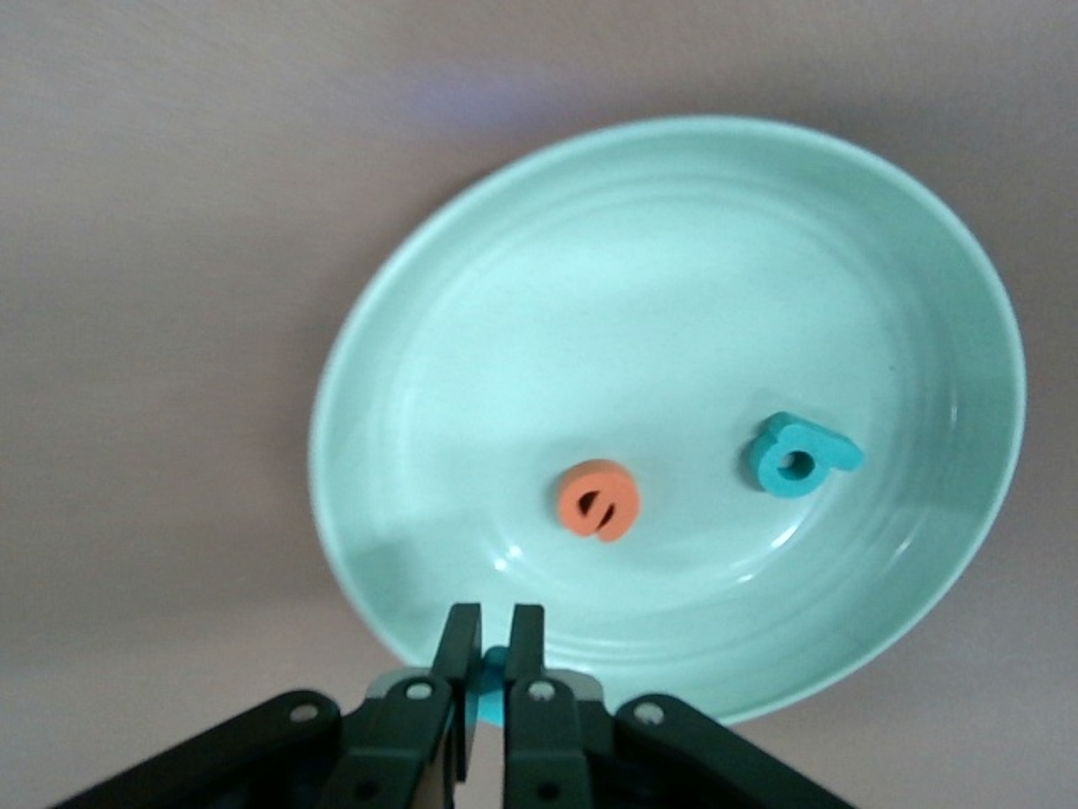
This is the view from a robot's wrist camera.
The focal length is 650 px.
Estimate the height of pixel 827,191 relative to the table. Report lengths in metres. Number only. 0.016
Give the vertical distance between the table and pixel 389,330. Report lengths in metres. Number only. 0.018
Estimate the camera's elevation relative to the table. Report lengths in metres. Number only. 0.180
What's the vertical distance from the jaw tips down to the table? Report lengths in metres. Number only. 0.058
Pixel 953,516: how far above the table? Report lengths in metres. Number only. 0.021
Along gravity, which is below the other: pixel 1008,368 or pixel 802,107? pixel 802,107
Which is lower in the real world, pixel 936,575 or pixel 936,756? pixel 936,756
